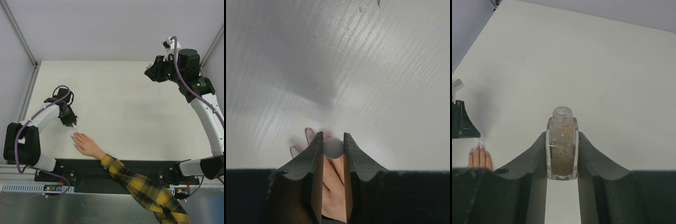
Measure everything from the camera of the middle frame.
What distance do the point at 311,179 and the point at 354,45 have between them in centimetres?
10.5

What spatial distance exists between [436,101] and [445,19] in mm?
77

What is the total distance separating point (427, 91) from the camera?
0.172 m

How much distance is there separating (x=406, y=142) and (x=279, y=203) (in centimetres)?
20.1

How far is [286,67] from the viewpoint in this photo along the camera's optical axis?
0.138 meters

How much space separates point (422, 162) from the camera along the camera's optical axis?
0.810 ft

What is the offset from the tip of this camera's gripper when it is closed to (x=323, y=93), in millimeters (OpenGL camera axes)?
(-10, 35, -8)

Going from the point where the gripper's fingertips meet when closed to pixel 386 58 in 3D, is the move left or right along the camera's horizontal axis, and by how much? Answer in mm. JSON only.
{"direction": "right", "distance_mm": 41}

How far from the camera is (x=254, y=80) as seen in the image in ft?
0.463

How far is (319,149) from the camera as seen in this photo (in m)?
0.105

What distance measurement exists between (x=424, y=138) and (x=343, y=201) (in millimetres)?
122

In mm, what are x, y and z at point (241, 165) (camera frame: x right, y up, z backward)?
(-106, -59, -198)

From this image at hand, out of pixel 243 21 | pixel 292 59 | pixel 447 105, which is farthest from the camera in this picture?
pixel 447 105

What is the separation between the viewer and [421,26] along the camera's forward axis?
0.437ft

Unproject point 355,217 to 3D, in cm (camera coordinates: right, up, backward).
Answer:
(0.6, -4.0, -6.8)

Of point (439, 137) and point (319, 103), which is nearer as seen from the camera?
point (319, 103)

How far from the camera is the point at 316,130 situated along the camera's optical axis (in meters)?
0.183

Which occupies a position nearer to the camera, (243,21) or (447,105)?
(243,21)

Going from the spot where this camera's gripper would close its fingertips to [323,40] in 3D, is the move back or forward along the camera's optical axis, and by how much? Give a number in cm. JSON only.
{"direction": "back", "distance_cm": 1.9}

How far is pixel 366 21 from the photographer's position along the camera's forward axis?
126 millimetres

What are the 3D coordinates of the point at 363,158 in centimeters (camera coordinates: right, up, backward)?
(1.3, -2.3, -9.2)

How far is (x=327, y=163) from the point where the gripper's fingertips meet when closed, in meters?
0.053

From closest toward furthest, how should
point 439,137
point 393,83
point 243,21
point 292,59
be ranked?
point 243,21 < point 292,59 < point 393,83 < point 439,137

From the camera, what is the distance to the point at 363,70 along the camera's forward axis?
0.149m

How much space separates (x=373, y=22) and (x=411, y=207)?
0.124 metres

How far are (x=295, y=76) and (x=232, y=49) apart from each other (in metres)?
0.046

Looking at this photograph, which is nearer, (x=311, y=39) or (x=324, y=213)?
(x=311, y=39)
